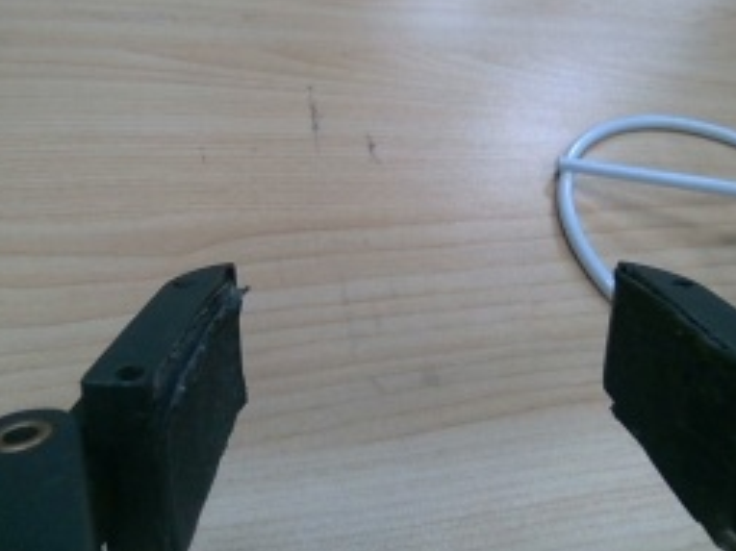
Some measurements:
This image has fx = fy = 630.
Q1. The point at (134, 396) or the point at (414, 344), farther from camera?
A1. the point at (414, 344)

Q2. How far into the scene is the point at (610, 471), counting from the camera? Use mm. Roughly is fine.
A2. ~174 millimeters

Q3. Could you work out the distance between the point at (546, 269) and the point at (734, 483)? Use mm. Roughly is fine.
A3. ~147 millimeters

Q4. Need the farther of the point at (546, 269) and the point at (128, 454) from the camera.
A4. the point at (546, 269)

